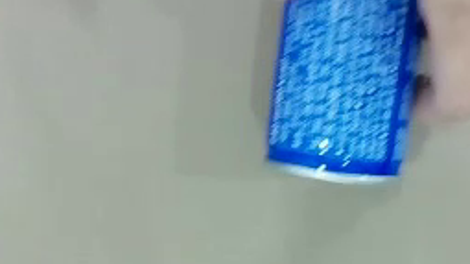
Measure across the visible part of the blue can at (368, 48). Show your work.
Physical size ≈ 4.8 cm
Opposite edges: (281, 38), (417, 54)
Size in the image = sqrt((417 - 281)^2 + (54 - 38)^2) = 137 px
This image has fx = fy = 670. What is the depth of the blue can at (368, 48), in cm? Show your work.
Distance from the camera = focal length * physical size / size in the image = 670 * 4.8 / 137 = 23.5 cm
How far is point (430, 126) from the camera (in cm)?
28.5
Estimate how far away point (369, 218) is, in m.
0.292
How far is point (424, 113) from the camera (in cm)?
24.7
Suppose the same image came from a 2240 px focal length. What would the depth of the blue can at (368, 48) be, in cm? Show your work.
Distance from the camera = focal length * physical size / size in the image = 2240 * 4.8 / 137 = 78.5 cm
